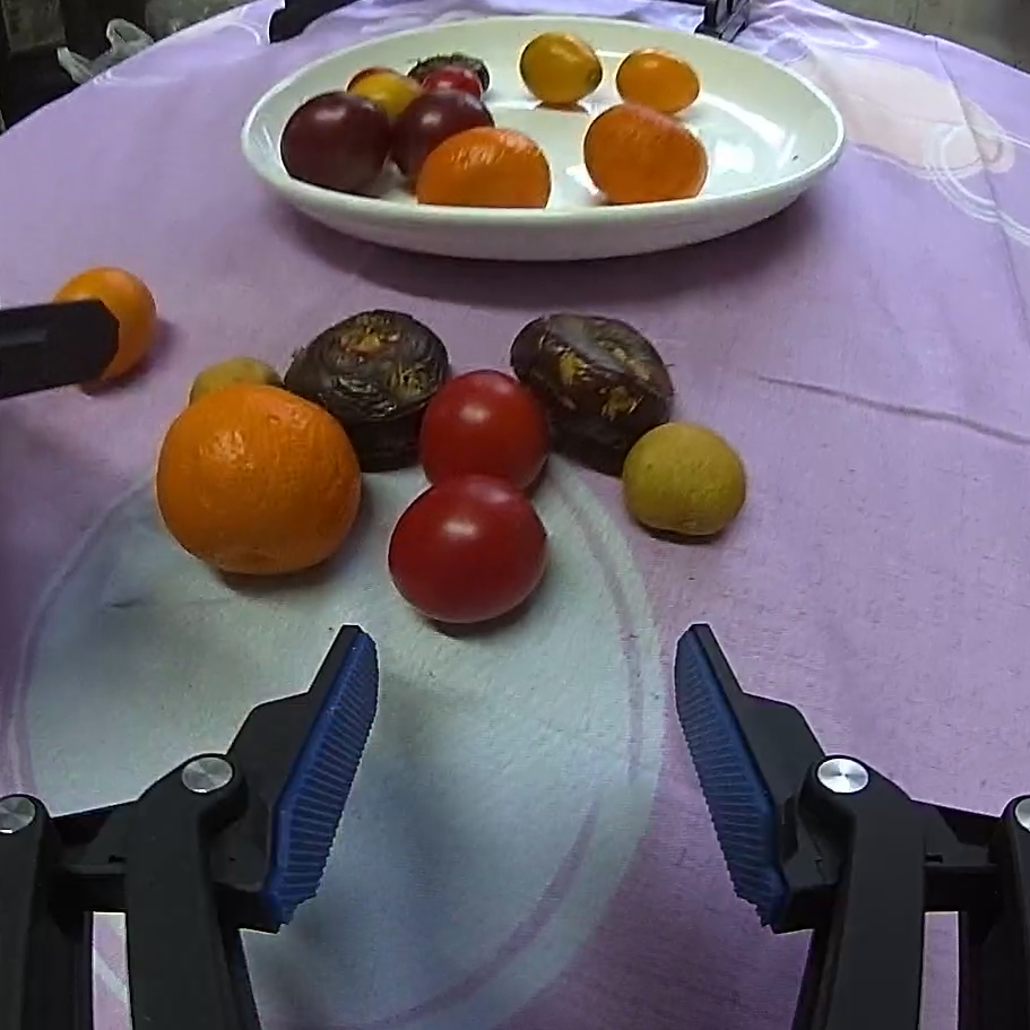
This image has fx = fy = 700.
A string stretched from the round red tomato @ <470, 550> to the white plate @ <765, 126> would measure 260 millimetres.
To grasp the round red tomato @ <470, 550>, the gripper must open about 31 millimetres.
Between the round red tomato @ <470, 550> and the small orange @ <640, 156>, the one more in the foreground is the round red tomato.
